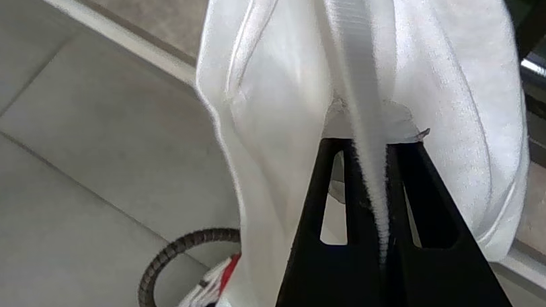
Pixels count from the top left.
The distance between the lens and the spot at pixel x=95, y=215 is 797 millimetres.
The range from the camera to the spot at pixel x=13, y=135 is 857 millimetres.
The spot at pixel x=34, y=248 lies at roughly 797 millimetres from the camera.
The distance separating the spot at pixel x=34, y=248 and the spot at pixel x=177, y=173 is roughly 265 millimetres.
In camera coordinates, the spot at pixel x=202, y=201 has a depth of 773 millimetres.
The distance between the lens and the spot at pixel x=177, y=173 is 793 millimetres.
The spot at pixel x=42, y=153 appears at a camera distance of 839 millimetres.
